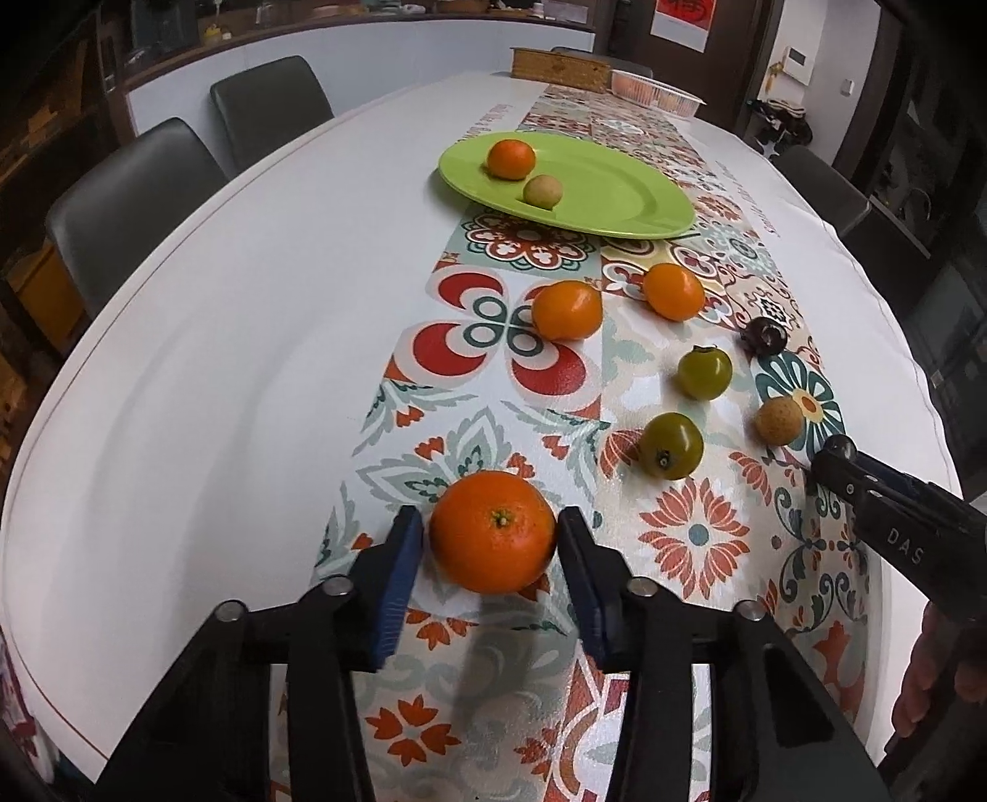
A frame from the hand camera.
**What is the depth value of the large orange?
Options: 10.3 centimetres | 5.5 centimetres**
10.3 centimetres

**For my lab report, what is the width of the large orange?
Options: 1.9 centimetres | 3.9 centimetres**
3.9 centimetres

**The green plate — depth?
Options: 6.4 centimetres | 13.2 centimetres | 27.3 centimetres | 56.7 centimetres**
27.3 centimetres

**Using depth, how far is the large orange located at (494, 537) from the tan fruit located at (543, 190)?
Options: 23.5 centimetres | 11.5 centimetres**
23.5 centimetres

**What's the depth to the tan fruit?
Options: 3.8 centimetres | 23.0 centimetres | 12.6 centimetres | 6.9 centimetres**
23.0 centimetres

